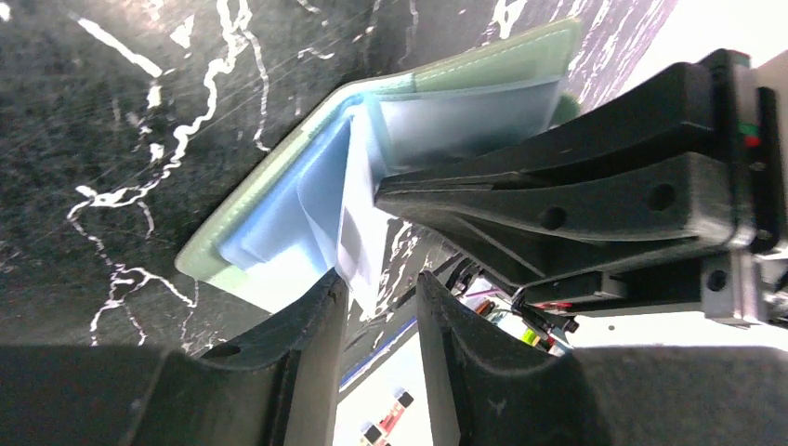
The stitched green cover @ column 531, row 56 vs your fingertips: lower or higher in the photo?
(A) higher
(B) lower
(A) higher
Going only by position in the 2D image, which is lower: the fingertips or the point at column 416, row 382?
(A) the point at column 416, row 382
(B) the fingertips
(A) the point at column 416, row 382
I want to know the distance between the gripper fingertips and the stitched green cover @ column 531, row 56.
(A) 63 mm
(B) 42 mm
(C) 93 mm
(C) 93 mm
